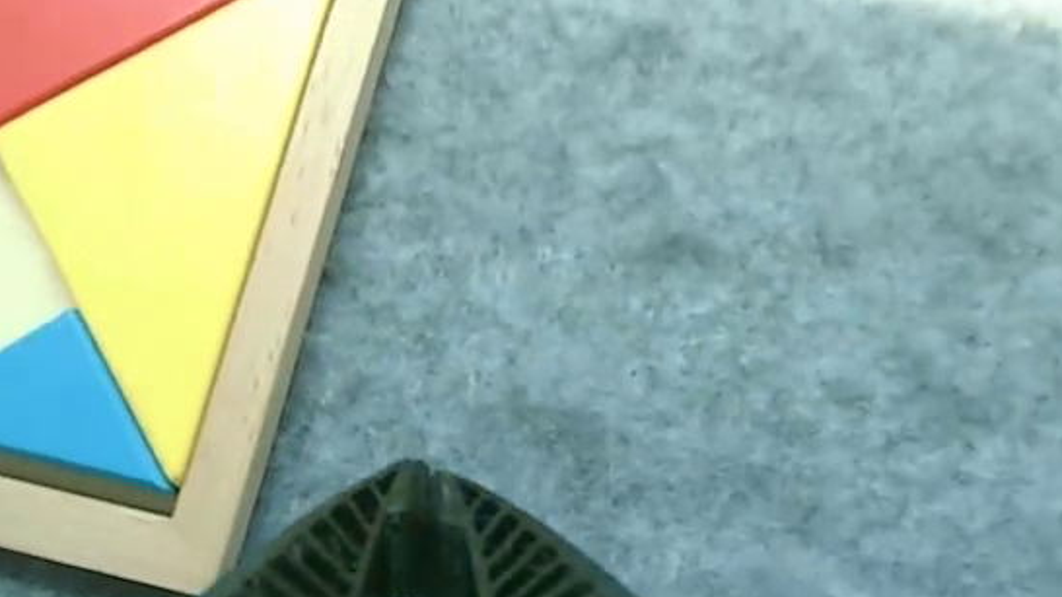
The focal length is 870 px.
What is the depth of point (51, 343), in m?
0.134
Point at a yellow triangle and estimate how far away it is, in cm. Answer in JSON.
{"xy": [142, 172], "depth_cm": 14.0}
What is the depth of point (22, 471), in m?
0.134
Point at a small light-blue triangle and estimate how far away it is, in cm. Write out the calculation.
Location: (43, 399)
Edges: (30, 455), (66, 312)
Size in the image = √((66 - 30)² + (455 - 312)²) = 147 px
Actual size ≈ 2.2 cm
Depth = focal length · actual size / size in the image = 870 · 2.2 / 147 = 13.0 cm
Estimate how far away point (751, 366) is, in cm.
14.2
